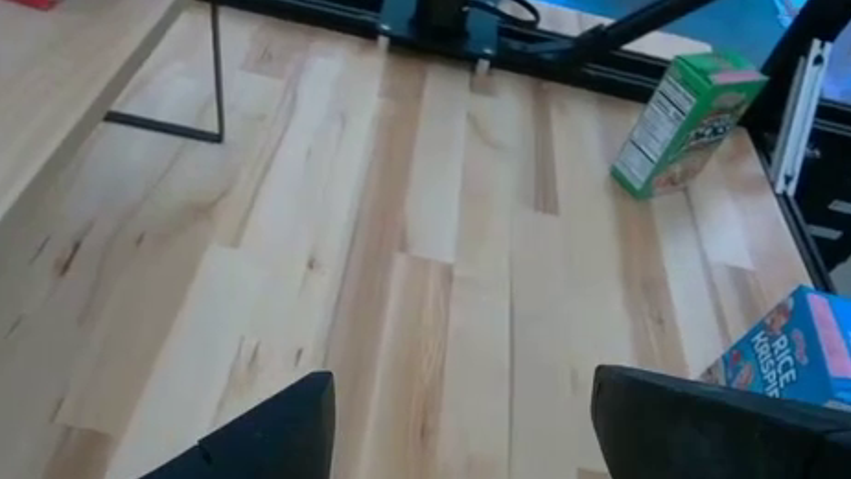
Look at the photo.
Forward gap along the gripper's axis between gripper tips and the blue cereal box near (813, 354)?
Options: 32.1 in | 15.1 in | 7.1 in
7.1 in
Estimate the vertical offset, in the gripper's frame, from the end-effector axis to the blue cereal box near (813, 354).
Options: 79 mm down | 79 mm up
79 mm down
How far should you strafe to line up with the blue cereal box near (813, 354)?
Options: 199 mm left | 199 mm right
199 mm right
